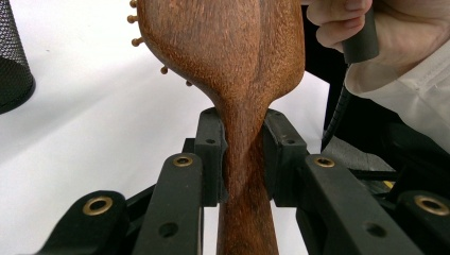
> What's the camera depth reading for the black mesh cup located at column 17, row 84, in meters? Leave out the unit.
0.200
